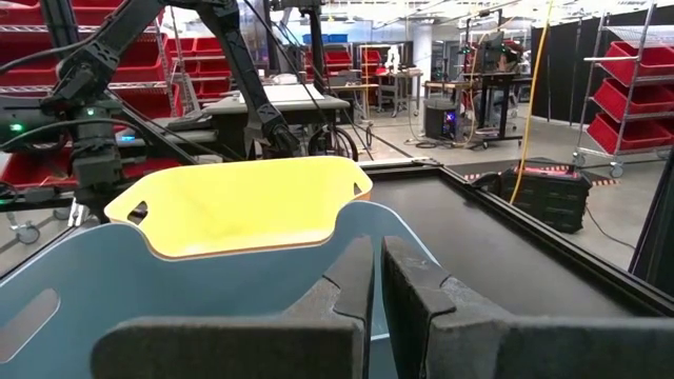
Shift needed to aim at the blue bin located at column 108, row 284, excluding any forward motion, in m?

Left by 0.218 metres / down by 0.128 metres

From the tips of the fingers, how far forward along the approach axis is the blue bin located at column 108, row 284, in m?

0.155 metres

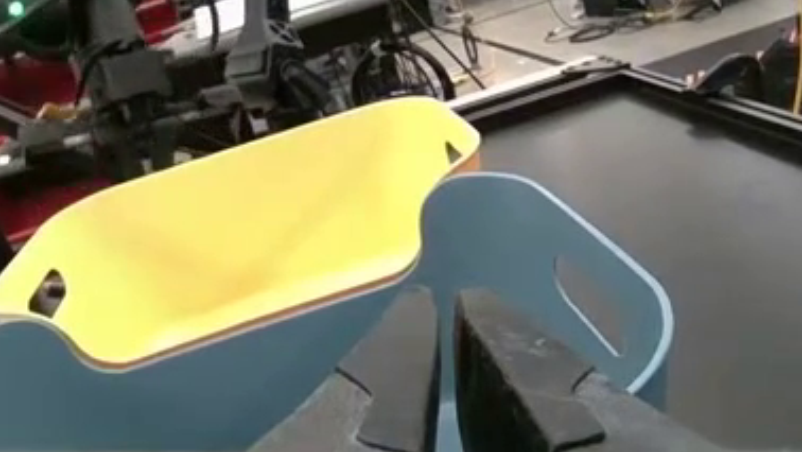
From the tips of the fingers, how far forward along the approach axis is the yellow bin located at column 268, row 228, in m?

0.403 metres

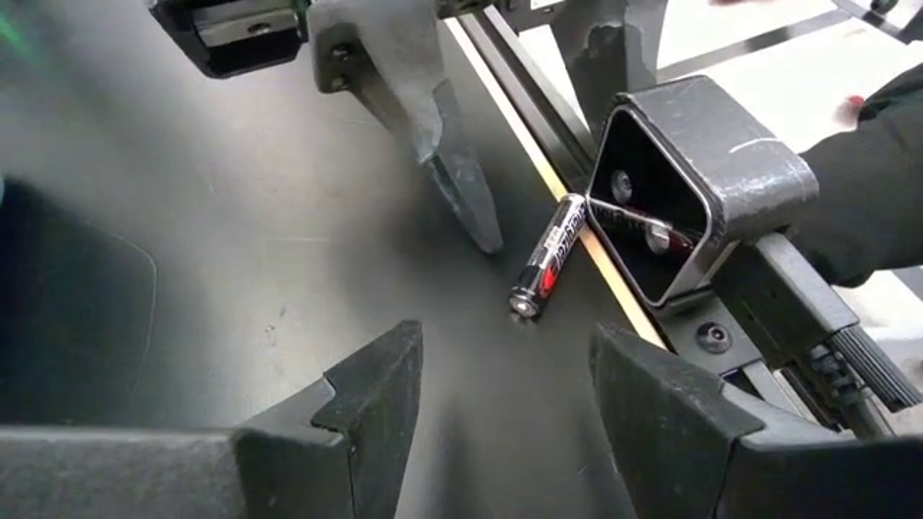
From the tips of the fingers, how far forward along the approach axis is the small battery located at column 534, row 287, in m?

0.031 metres

